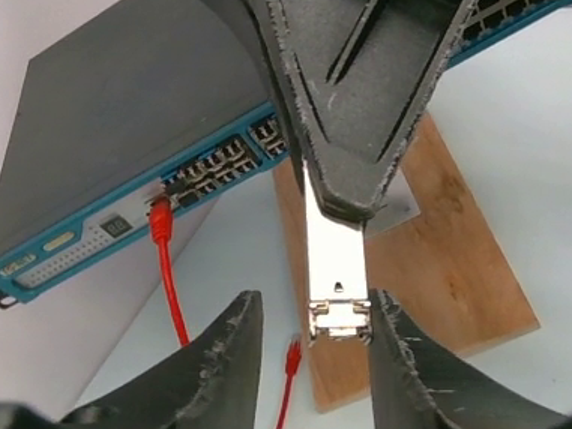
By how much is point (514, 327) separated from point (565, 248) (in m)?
0.098

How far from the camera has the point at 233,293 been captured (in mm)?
698

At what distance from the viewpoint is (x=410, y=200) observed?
649mm

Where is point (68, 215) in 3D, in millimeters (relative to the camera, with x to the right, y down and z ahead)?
(-139, 1, 384)

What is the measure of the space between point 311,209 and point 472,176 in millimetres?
533

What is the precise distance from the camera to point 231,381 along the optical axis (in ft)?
0.322

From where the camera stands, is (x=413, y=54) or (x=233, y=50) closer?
(x=413, y=54)

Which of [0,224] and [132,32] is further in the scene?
[132,32]

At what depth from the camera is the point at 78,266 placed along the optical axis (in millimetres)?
414

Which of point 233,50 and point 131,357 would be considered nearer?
point 233,50

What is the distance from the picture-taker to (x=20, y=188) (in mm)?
439

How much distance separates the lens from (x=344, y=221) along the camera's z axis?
0.485ft

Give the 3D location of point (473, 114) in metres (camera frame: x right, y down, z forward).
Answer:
(0.227, -0.120, 0.700)

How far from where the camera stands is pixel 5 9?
0.603m

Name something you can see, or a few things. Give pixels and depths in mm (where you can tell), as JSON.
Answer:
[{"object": "plug", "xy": [338, 266], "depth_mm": 144}, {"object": "red cable", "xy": [176, 299]}]

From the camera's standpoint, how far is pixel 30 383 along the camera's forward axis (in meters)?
0.673

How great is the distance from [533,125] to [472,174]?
9.1cm

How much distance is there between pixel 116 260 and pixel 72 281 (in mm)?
60
